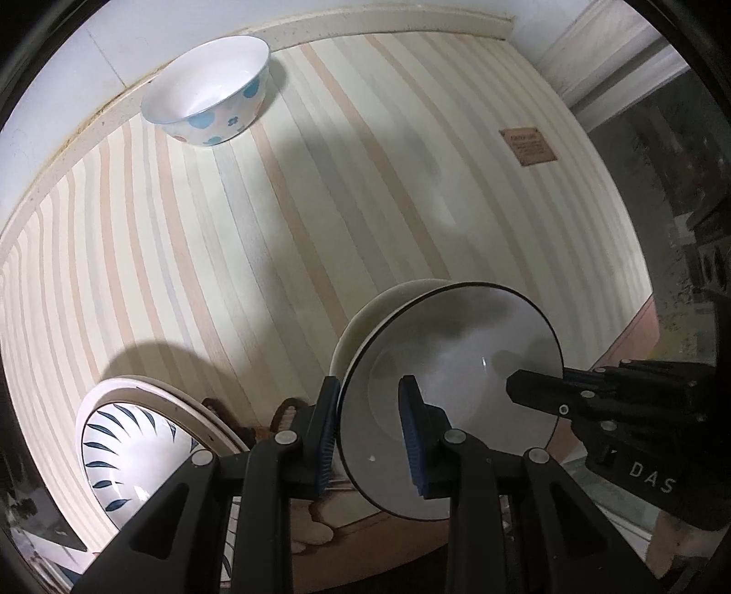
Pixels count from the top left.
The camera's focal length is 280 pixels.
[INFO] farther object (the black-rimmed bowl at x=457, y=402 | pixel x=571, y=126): Pixel x=571, y=126.
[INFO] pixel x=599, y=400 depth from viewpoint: 3.3 inches.
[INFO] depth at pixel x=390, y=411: 5.9 inches.
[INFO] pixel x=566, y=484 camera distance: 1.9 inches.
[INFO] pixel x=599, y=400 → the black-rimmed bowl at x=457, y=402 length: 3.4 inches.
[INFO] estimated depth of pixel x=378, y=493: 4.0 inches.
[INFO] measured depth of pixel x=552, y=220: 9.1 inches.
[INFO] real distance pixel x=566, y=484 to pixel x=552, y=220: 10.5 inches.
